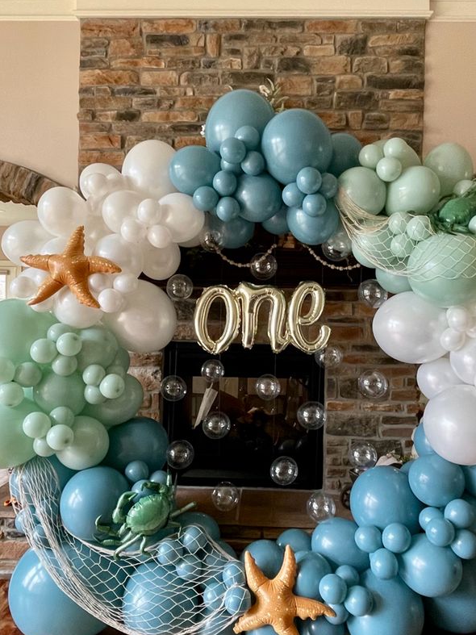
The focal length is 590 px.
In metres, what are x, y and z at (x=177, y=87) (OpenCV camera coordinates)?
(-0.30, -1.14, 2.92)

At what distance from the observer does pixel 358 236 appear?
2039 mm

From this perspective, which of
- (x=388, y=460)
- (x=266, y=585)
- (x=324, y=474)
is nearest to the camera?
(x=266, y=585)

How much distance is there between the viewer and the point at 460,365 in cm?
199

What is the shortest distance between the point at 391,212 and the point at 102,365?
1.14 meters

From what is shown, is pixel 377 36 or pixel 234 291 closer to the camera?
pixel 234 291

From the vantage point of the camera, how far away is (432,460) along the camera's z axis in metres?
1.98

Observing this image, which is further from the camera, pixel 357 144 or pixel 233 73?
pixel 233 73

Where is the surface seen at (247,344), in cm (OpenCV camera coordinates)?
(3, 10, 217)

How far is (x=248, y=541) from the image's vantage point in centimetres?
271

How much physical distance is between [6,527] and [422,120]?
105 inches

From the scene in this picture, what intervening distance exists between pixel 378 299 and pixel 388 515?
77 centimetres

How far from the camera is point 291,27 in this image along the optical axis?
2.84m

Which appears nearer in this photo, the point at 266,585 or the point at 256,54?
the point at 266,585

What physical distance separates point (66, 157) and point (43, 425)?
1628 millimetres

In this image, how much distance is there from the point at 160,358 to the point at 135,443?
41.3 inches

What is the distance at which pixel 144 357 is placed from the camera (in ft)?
10.2

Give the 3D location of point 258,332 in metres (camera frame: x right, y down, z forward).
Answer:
(0.11, 0.08, 3.24)

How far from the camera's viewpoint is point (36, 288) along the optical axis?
2.00 meters

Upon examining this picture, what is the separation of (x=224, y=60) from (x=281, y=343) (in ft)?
5.06

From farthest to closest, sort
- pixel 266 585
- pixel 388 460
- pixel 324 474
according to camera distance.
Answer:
pixel 324 474 → pixel 388 460 → pixel 266 585

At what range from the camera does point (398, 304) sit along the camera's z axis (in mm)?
2043

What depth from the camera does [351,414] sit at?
3149mm
